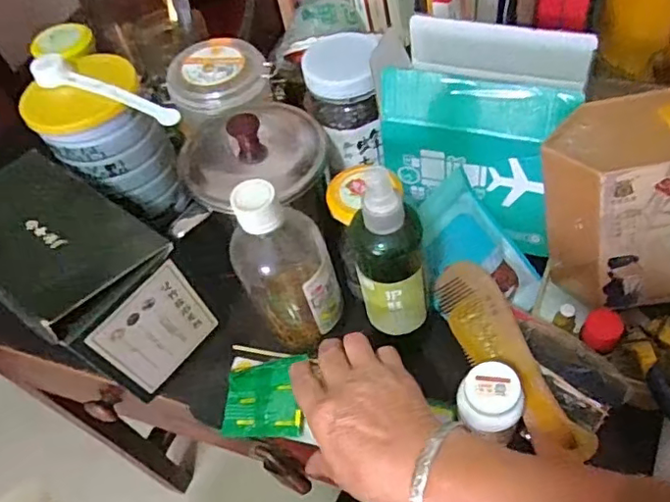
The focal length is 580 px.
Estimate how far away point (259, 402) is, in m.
0.501
